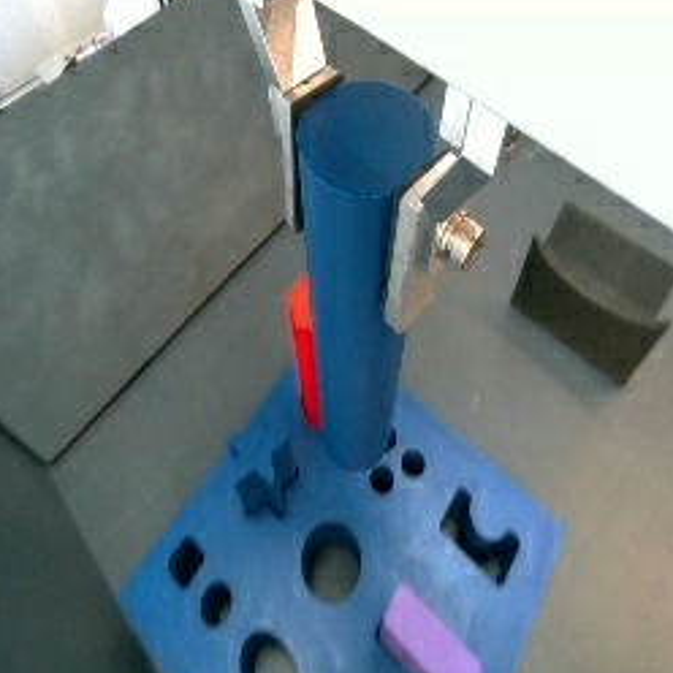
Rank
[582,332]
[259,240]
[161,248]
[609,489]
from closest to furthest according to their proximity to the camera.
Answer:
1. [609,489]
2. [582,332]
3. [161,248]
4. [259,240]

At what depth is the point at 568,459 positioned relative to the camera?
378 mm

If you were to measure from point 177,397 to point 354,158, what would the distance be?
1.149 ft

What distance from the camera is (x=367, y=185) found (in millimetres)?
117

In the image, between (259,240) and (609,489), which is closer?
(609,489)

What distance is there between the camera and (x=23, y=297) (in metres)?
0.37

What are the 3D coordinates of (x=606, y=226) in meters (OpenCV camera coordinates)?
(0.284, -0.087, 0.449)

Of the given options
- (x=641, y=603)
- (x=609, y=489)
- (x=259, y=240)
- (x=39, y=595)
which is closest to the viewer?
(x=39, y=595)

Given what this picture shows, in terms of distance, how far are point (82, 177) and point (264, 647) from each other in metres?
0.35

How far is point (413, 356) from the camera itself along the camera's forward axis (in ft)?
1.41

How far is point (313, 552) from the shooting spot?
349mm

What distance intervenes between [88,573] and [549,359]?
441 mm

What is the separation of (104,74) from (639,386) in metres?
0.56

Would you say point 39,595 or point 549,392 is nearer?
point 39,595

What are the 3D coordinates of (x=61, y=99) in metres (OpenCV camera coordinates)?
(-0.254, -0.164, 0.384)

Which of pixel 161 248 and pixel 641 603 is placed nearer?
pixel 641 603

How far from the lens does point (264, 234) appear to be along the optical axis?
1.643 feet

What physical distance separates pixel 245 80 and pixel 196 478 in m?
0.33

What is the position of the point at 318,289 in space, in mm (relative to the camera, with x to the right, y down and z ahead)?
(-6, -13, 153)

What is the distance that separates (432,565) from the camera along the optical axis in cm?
29.8

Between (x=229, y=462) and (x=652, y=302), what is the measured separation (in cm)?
42.9

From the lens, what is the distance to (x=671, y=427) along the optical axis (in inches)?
15.25

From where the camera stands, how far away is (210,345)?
0.45 m
